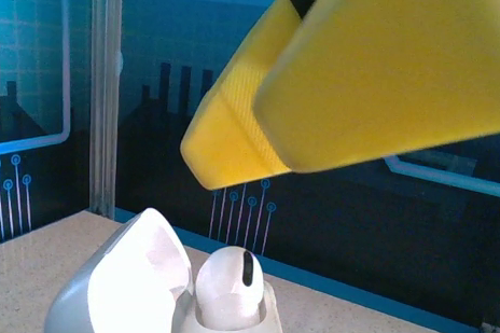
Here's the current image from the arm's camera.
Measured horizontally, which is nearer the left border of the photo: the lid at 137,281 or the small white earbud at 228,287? the lid
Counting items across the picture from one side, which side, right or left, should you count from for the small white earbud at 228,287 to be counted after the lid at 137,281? left
